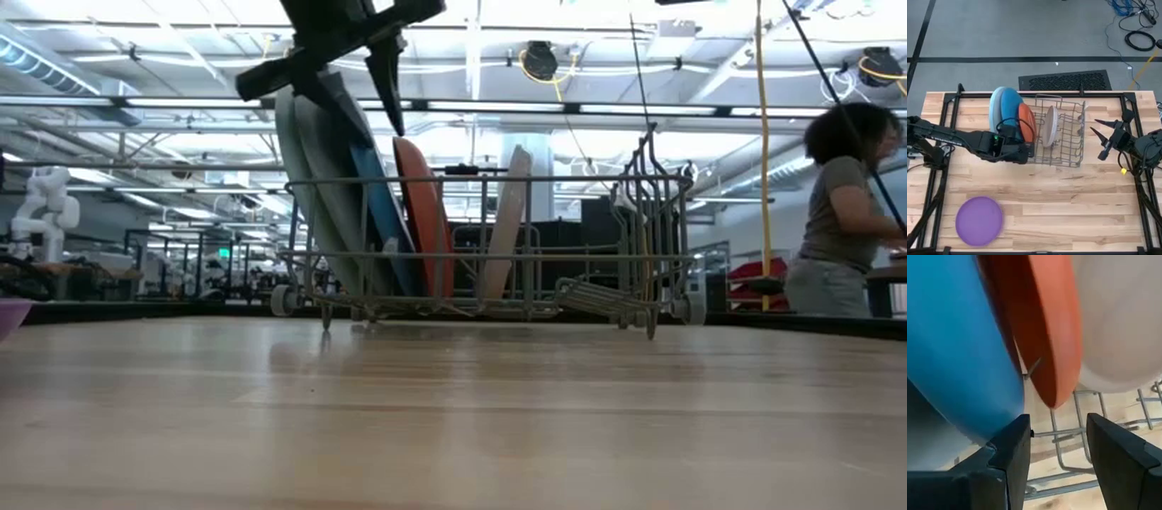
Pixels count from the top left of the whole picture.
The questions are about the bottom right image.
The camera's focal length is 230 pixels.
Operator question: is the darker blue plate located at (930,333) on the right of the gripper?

no

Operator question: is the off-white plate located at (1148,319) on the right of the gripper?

yes

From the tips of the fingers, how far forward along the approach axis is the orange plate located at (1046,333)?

2.1 cm

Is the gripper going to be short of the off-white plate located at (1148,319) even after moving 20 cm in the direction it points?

no

